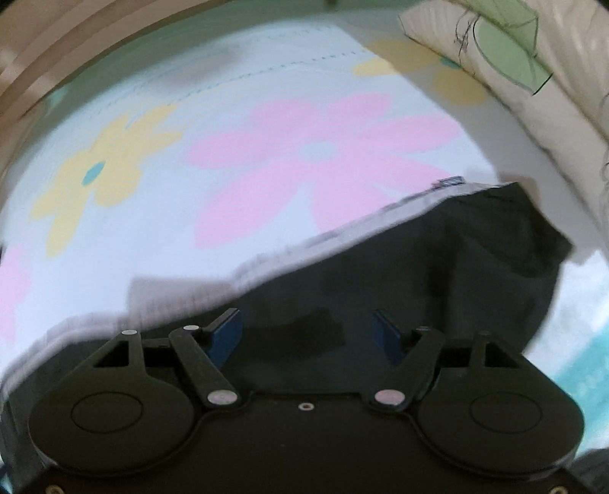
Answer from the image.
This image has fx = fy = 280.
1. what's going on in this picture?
a black gripper is held over a piece of dark fabric with a pale edge, lying on a flower-print sheet.
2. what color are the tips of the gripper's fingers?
dark blue
3. What distance separates the point near (437, 274) from the camera?
Approximately 18.1cm
4. What distance separates the spot at (171, 133) from the point near (437, 274)?
Approximately 34.0cm
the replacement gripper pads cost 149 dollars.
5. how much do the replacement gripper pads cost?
they cost 149 dollars.
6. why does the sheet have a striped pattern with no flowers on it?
it actually does have flowers on it, big ones with rounded petals.
